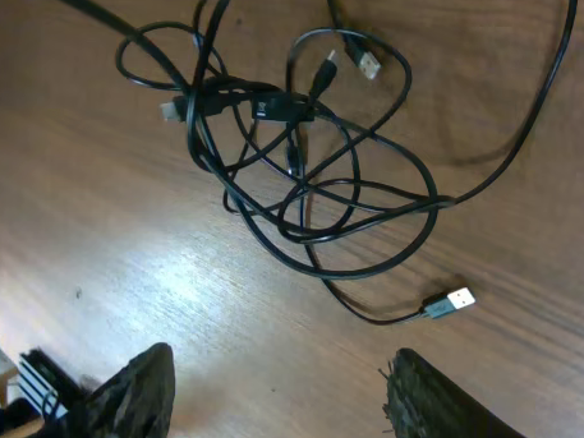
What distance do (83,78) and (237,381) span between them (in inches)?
14.01

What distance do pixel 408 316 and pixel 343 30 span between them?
7.90 inches

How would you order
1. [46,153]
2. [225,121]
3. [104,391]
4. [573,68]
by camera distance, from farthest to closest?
1. [46,153]
2. [225,121]
3. [573,68]
4. [104,391]

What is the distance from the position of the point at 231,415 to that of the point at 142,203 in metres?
0.224

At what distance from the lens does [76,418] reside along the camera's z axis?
0.061 meters

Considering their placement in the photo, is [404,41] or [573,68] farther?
[404,41]

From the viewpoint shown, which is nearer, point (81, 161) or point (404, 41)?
point (404, 41)

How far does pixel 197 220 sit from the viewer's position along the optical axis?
38.0 cm

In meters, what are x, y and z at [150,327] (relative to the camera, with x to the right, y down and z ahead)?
(-0.151, 0.115, 0.439)

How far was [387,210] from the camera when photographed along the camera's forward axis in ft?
0.927

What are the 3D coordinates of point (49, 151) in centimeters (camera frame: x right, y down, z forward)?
(-29.6, -8.3, 49.8)

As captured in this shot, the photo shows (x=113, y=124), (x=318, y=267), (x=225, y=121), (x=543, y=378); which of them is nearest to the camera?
(x=543, y=378)

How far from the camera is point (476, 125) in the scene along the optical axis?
249mm

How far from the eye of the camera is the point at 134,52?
397 millimetres

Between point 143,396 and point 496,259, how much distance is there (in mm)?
233

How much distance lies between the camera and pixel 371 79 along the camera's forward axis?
10.99 inches

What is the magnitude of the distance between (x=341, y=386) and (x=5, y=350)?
587 mm

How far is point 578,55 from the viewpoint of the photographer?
219 mm

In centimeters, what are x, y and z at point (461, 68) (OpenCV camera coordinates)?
(10.2, -9.1, 24.9)

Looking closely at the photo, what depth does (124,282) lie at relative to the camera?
0.452 meters

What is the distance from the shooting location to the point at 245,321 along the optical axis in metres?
0.366

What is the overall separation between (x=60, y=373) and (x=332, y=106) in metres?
0.517

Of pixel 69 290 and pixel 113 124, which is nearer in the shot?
pixel 113 124
